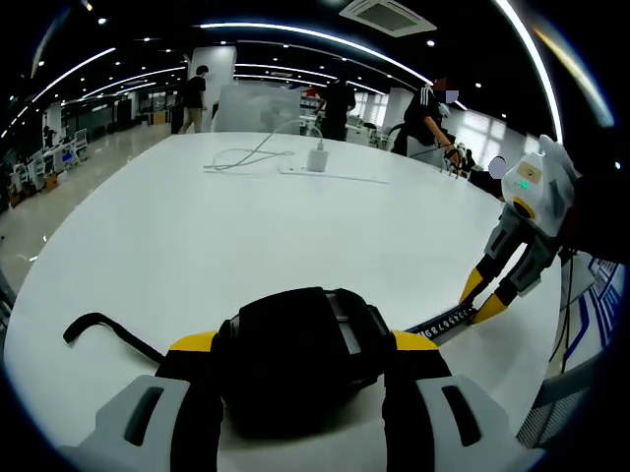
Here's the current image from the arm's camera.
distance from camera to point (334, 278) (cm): 20.8
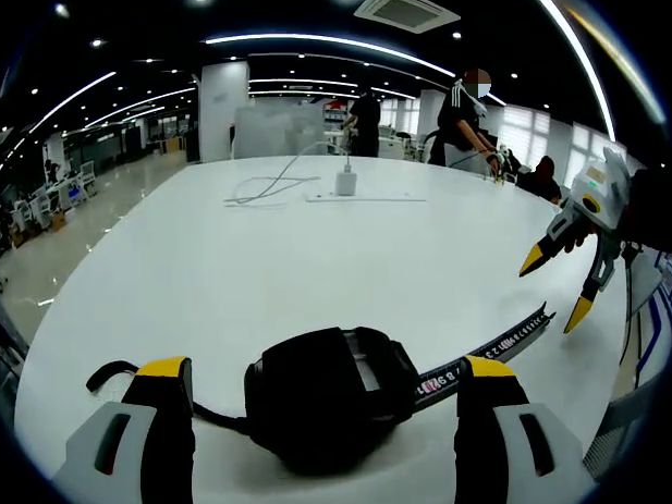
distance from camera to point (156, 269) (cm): 23.2
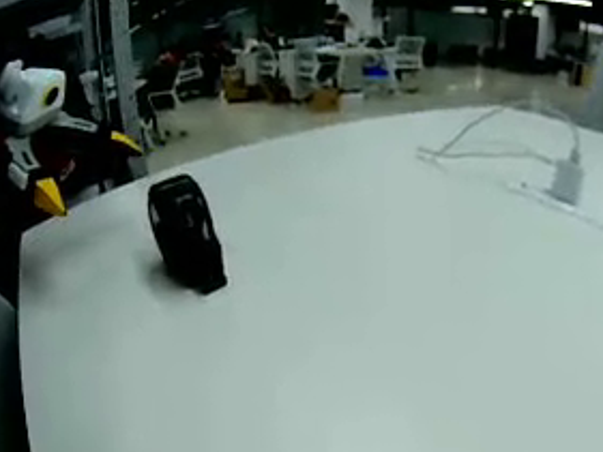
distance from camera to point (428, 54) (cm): 533.2
